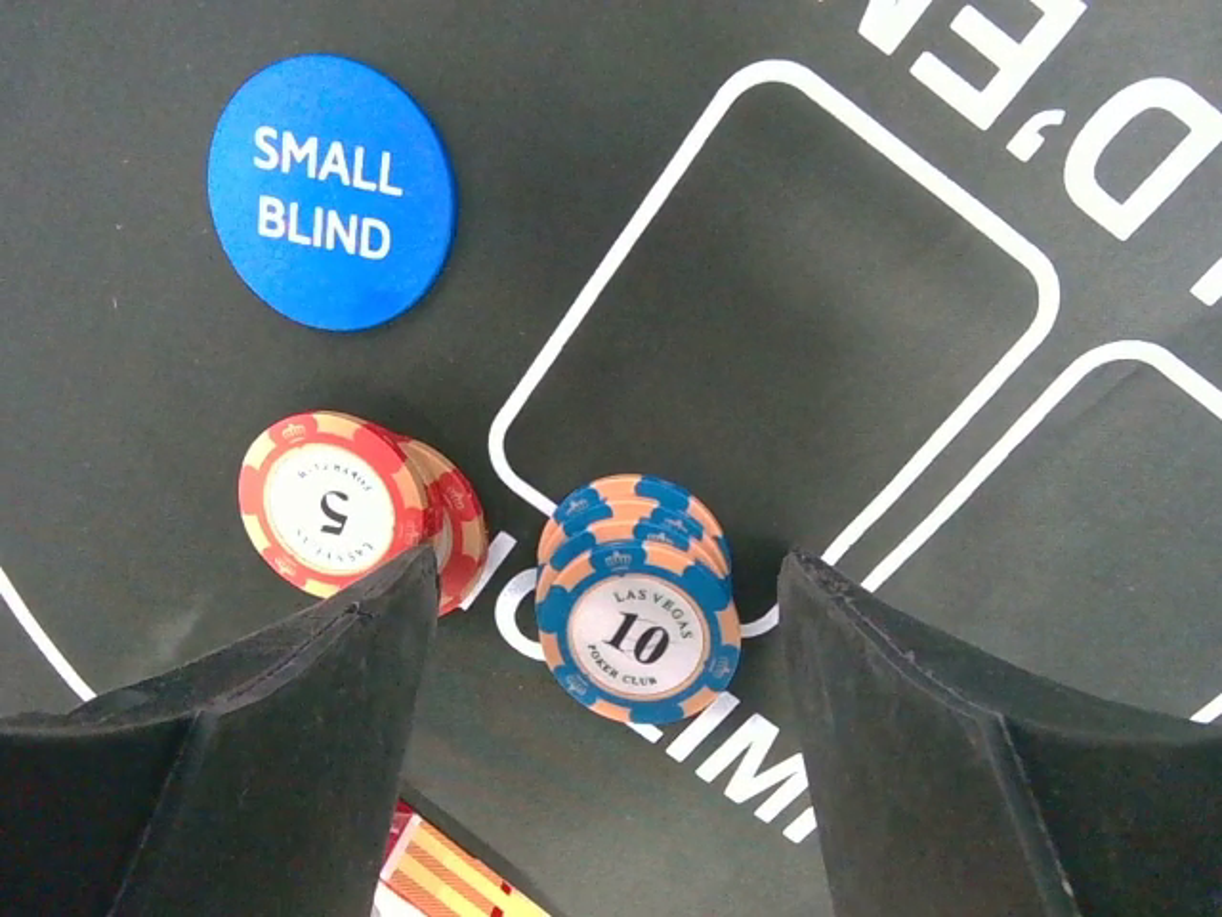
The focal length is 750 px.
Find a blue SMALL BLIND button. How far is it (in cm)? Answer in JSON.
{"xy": [331, 190], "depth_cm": 13.8}
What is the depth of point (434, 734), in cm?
17.8
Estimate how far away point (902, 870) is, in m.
0.085
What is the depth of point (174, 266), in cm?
15.2
